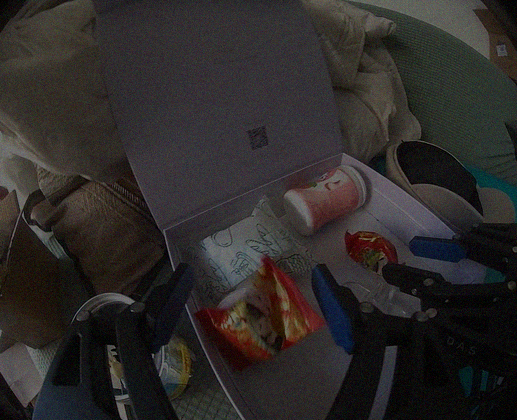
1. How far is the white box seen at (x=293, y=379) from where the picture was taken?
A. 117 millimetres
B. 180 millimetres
A. 117 millimetres
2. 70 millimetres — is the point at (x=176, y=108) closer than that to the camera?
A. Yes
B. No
B. No
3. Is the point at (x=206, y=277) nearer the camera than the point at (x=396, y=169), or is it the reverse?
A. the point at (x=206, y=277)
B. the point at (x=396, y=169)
A. the point at (x=206, y=277)
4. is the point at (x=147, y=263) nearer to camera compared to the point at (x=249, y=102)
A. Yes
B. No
B. No
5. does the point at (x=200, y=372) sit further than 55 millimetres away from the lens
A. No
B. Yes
B. Yes
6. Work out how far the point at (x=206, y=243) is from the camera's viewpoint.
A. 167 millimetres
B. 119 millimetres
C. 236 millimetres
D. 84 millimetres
A. 167 millimetres
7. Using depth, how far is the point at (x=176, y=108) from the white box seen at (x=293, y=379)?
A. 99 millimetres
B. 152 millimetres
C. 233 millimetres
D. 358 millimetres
C. 233 millimetres
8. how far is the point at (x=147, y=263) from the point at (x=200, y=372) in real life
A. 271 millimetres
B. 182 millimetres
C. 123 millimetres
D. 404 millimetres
C. 123 millimetres
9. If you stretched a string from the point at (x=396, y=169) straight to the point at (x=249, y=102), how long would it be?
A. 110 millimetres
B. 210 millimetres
B. 210 millimetres
